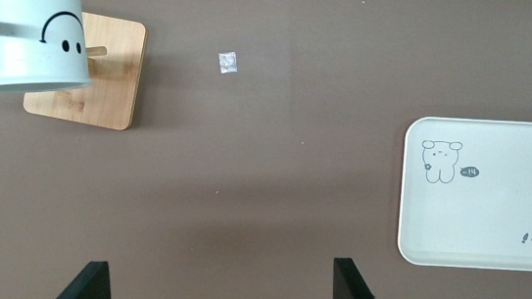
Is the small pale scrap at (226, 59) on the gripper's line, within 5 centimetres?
No
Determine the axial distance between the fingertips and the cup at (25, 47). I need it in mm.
123 millimetres
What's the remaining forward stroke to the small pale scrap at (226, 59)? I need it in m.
0.406 metres
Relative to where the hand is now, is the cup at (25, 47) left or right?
Left
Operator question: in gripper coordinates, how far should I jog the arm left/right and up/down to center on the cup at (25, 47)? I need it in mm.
Left by 154 millimetres; up by 109 millimetres
